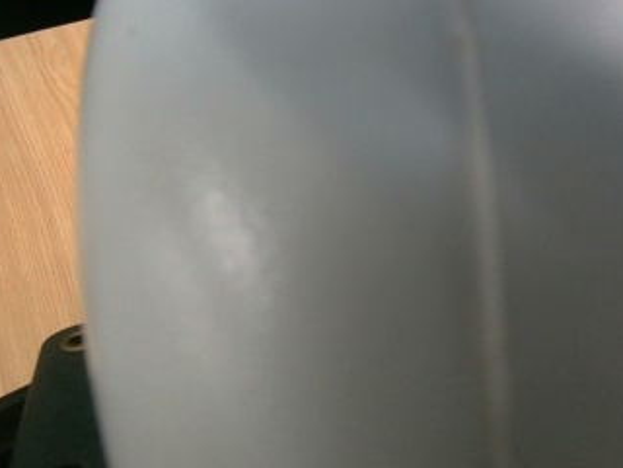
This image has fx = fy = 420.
- Please tell me the depth of the spot at pixel <69, 184> as seen from the camera. A rough figure will do.
- 29 cm
- The spot at pixel <63, 219> vs the spot at pixel <18, 305>: is the first one nearer the camera?
- No
- From this vantage point, how far off is the spot at pixel <16, 41>? A rough figure will do.
- 39 cm
- Would you say the spot at pixel <18, 248> sits under 10 cm away from the camera?
- No
- Would you say the spot at pixel <73, 299> lies more than 32 cm from where the camera is?
- No
